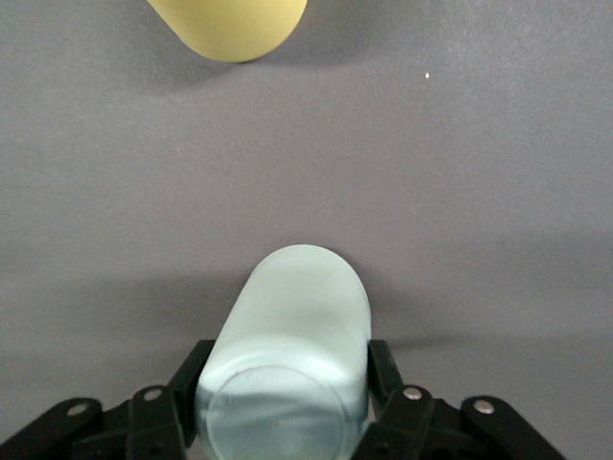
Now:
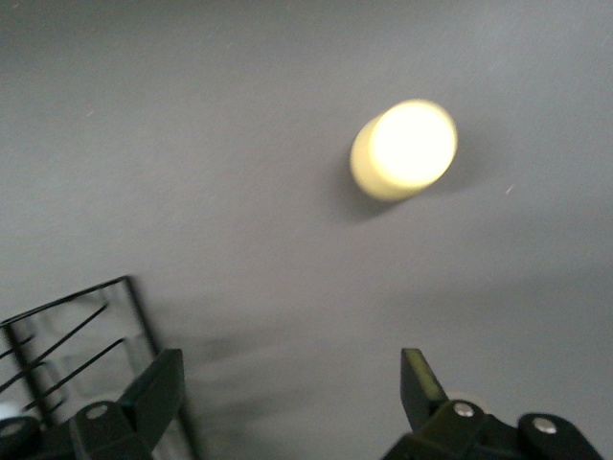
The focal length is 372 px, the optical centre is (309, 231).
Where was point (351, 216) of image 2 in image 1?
[154, 76]
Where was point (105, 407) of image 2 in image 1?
on the gripper
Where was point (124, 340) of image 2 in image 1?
out of view
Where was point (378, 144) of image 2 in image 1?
out of view
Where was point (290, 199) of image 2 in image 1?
[54, 28]
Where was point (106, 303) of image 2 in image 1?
out of view
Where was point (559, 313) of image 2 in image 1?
[483, 313]
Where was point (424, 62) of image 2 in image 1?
out of view
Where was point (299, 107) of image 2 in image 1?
out of view
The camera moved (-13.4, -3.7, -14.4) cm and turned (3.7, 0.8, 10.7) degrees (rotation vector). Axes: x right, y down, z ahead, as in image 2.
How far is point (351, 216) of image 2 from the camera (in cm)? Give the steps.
In image 1: (154, 76)
Lens distortion: small
With the camera's turn undone = (154, 76) rotated by (-3.7, -0.8, -10.7) degrees = (128, 134)
Disparity in x = 128 - 351 = -223 px
Pixels from centre = 128 - 309 = -181 px
Depth = (focal length * move right - pixels from centre * move ahead) / disparity = (372 * (-13.4) - (-181) * (-14.4)) / (-223) = (-4984.8 - 2606.4) / (-223) = -7591.2 / (-223) = 34.0 cm
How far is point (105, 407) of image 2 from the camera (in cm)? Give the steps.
In image 1: it moves with the camera, so can't triangulate
Depth ~ 10.8 cm
